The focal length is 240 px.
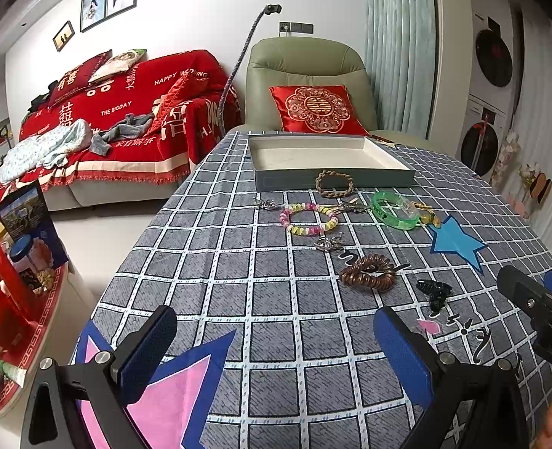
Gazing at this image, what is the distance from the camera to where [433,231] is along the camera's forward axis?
0.28 meters

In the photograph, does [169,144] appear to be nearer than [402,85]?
Yes

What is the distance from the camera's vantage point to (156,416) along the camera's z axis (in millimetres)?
107

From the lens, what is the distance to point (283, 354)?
0.15 metres

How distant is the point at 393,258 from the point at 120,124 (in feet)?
4.59

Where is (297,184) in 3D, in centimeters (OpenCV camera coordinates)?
(3.2, -6.2, 35.4)

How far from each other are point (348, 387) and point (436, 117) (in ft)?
4.60

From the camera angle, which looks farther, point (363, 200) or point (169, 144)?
point (169, 144)

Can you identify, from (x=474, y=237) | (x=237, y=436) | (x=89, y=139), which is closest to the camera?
(x=237, y=436)

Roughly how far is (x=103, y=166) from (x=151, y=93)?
0.70 meters

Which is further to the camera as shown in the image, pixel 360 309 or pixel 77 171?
pixel 77 171

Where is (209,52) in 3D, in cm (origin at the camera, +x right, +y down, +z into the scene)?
(-50.5, -134.0, 140.7)

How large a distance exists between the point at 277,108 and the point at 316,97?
0.23 m

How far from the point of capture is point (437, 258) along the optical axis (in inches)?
9.30

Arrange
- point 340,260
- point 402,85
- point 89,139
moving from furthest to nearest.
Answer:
point 89,139 > point 402,85 > point 340,260

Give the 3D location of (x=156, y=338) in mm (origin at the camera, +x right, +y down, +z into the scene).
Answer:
(-50, 47, 80)

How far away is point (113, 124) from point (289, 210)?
1797mm

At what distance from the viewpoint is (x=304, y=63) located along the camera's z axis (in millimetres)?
1130

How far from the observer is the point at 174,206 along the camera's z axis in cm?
32.1

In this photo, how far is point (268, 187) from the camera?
13.80 inches

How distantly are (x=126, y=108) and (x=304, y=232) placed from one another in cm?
178.4

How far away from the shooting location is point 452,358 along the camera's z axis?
56 millimetres

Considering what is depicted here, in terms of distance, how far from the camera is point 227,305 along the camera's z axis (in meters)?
0.19
